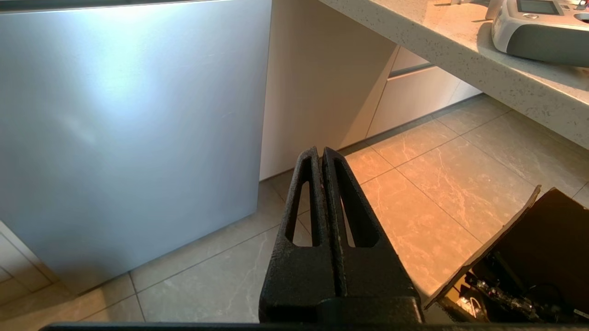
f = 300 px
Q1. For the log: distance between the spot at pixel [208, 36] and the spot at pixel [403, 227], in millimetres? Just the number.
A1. 1004

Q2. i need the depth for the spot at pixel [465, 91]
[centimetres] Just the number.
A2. 176.0

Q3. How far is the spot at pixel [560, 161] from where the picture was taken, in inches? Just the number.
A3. 64.2

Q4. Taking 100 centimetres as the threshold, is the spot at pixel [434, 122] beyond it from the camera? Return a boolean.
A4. True

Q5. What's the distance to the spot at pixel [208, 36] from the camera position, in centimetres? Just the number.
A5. 60.3

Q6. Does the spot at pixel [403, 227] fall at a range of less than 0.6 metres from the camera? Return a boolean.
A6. False

